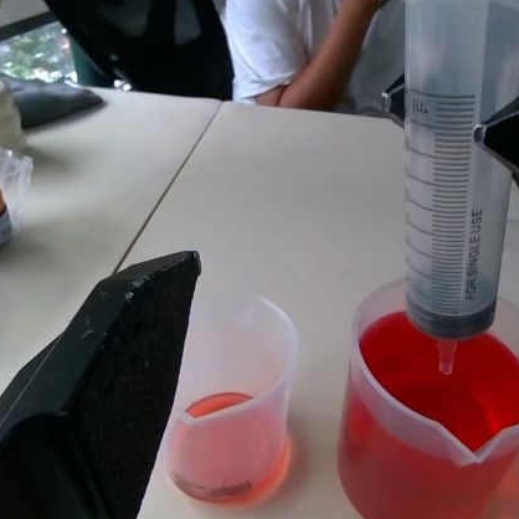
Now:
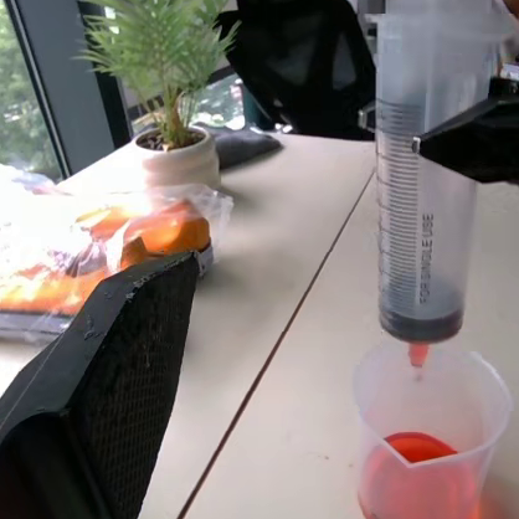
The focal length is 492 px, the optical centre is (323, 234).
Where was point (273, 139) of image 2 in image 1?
[94, 94]
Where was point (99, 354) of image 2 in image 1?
on the gripper
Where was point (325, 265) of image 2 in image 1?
[145, 228]
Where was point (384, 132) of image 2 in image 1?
moved
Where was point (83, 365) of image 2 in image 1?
on the gripper
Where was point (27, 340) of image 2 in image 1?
out of view
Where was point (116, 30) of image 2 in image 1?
out of view
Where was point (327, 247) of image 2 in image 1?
[148, 209]
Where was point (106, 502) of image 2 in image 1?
on the gripper
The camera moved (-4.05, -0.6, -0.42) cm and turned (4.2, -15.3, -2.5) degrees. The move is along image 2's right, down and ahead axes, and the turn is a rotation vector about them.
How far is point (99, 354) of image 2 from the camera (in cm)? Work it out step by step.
Same point in image 1: it moves with the camera, so can't triangulate
Depth ≈ 6.3 cm
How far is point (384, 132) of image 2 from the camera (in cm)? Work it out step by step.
Same point in image 1: it moved, so can't triangulate
Depth ≈ 18.9 cm
